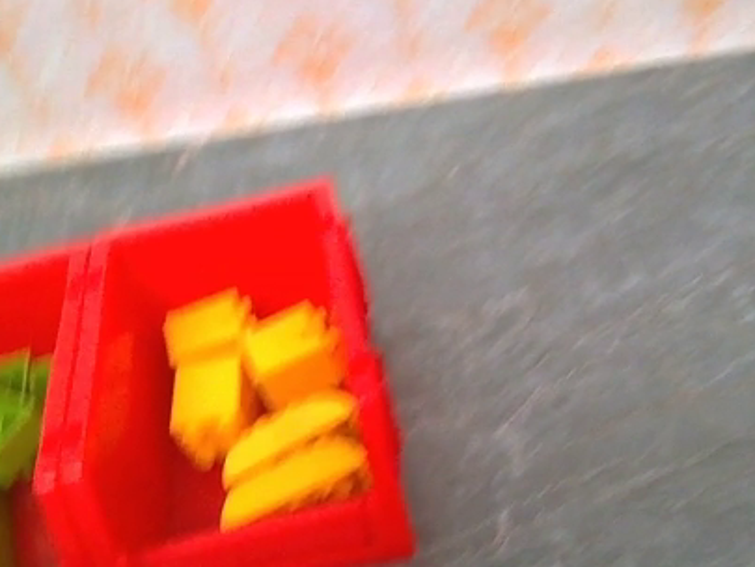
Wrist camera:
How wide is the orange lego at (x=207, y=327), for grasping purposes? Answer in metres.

Roughly 0.043 m

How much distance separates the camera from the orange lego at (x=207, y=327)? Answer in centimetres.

Roughly 36.7 cm

